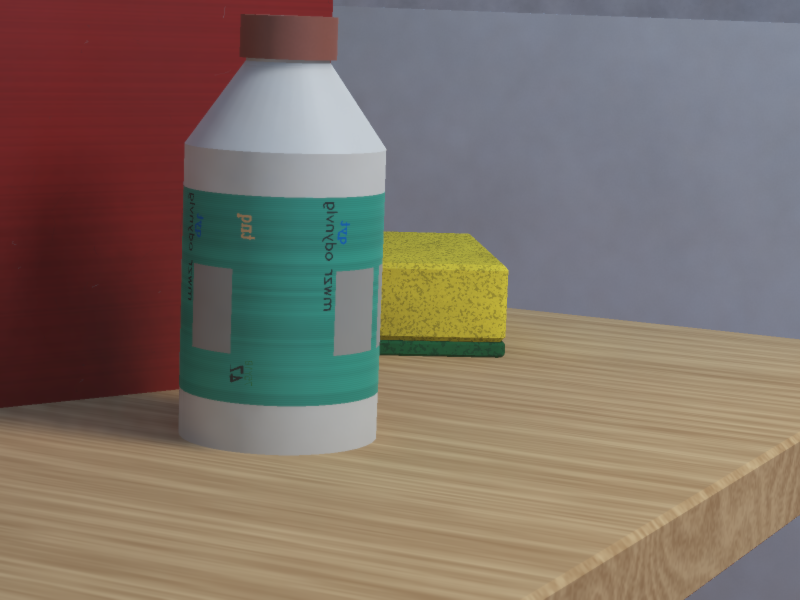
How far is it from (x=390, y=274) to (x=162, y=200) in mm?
124

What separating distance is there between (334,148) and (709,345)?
0.957 ft

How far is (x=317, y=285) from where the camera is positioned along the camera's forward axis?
607 millimetres

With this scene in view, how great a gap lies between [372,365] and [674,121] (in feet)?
1.812

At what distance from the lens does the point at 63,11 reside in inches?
26.05

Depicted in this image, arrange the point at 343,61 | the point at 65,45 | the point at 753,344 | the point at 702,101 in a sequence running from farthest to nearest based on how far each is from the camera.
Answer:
the point at 343,61 > the point at 702,101 > the point at 753,344 > the point at 65,45

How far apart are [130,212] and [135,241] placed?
0.010 meters

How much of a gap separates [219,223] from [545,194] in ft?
1.947

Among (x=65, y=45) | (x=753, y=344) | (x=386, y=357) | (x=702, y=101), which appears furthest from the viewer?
(x=702, y=101)

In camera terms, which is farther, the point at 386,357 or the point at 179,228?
the point at 386,357

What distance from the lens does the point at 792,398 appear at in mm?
735

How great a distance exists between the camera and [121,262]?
688 mm

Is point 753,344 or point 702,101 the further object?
point 702,101

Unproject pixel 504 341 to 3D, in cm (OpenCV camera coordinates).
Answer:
(4.3, 1.7, 83.8)

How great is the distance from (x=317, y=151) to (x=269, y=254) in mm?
34

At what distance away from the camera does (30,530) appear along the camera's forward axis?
0.516m

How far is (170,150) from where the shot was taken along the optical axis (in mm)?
694

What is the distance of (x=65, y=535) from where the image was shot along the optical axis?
20.18 inches

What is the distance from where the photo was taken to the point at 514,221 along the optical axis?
3.918ft

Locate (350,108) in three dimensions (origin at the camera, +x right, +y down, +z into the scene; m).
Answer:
(-0.015, -0.058, 0.618)

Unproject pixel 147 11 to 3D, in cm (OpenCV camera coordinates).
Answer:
(-8.5, -9.7, 68.1)

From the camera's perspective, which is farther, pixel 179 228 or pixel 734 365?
pixel 734 365

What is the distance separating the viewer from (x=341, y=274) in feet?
2.004
